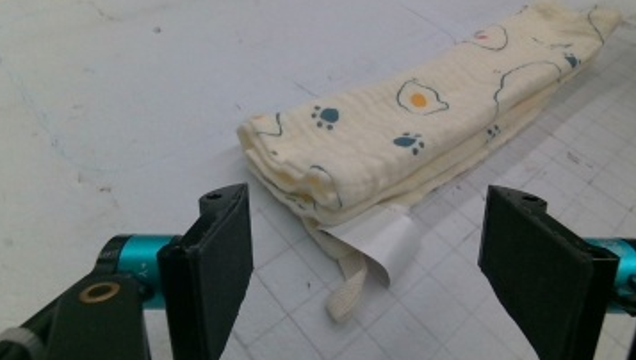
Q: So how far away from us is point <549, 104> in this picture (millimetres)?
A: about 261 mm
Q: Under 99 mm from the camera, point <73, 155>? Write 1 for yes and 0 for no.
A: 0
Q: Give me the depth of point <383, 122>. I need it in millimetres.
A: about 199 mm
Q: Find the depth of point <323, 248>. I need it in millimetres.
A: about 170 mm
Q: Distance of point <563, 343> from camera < 30 mm? Write 1 for yes and 0 for no.
A: 0
